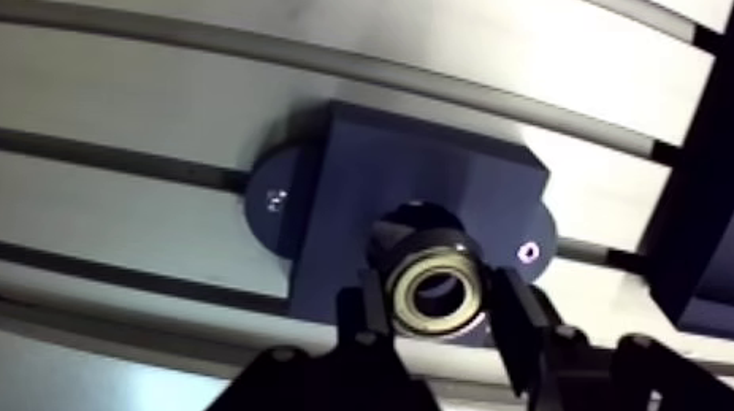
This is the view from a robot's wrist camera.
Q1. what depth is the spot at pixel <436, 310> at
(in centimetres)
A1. 17.9 cm

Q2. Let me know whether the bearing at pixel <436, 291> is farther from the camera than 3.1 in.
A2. yes

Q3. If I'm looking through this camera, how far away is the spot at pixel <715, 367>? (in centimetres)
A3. 28.4 cm

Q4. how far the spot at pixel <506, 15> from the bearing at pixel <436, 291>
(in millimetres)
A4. 96 mm

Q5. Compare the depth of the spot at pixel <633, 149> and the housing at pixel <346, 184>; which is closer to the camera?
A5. the housing at pixel <346, 184>

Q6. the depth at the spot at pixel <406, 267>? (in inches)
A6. 6.8 in

